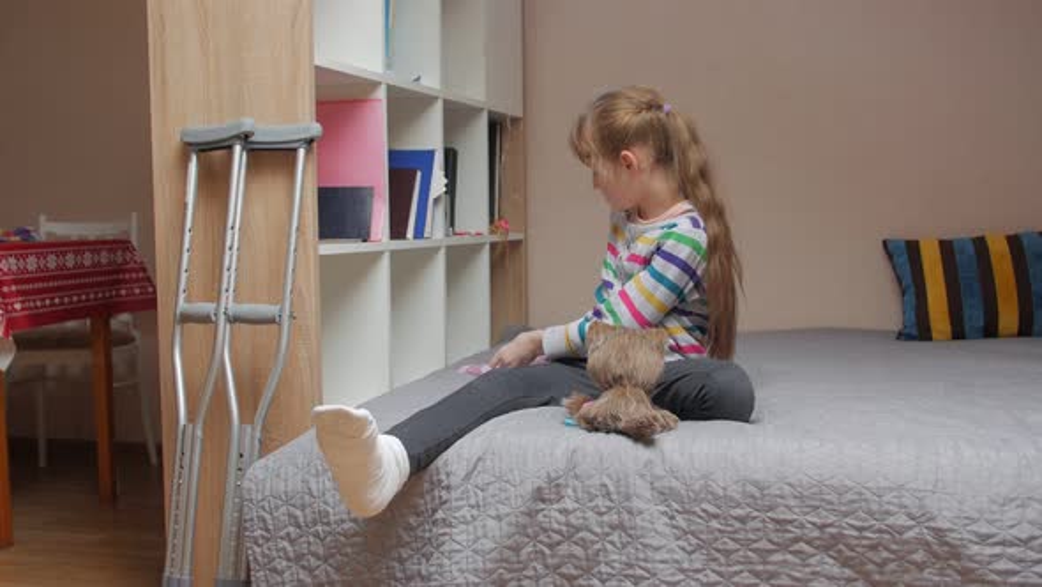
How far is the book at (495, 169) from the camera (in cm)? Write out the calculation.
Endpoints: (495, 118), (495, 221)
Actual size ~ 31.0 cm
Apparent size = 221 - 118 = 103 px
Focal length ~ 1010 px
Depth = focal length * actual size / apparent size = 1010 * 31.0 / 103 = 304.0 cm
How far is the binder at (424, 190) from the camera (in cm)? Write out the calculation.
Endpoints: (415, 148), (415, 238)
Actual size ~ 20.8 cm
Apparent size = 238 - 148 = 90 px
Depth = focal length * actual size / apparent size = 1010 * 20.8 / 90 = 233.4 cm
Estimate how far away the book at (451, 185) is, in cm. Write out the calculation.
Endpoints: (452, 147), (451, 232)
Actual size ~ 22.6 cm
Apparent size = sqrt((452 - 451)**2 + (232 - 147)**2) = 85 px
Depth = focal length * actual size / apparent size = 1010 * 22.6 / 85 = 268.5 cm
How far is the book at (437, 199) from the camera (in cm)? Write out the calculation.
Endpoints: (442, 171), (436, 239)
Actual size ~ 16.2 cm
Apparent size = sqrt((442 - 436)**2 + (239 - 171)**2) = 68 px
Depth = focal length * actual size / apparent size = 1010 * 16.2 / 68 = 240.6 cm
